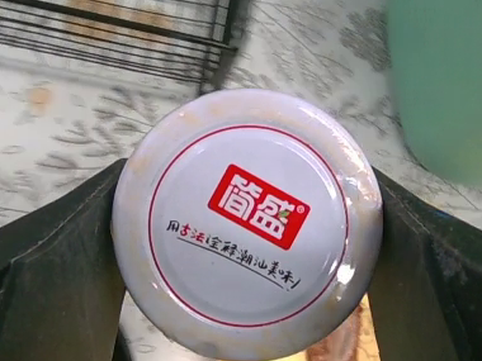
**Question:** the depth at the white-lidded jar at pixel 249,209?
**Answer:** It's roughly 0.109 meters from the lens.

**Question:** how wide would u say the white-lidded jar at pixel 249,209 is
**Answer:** Maybe 0.060 meters.

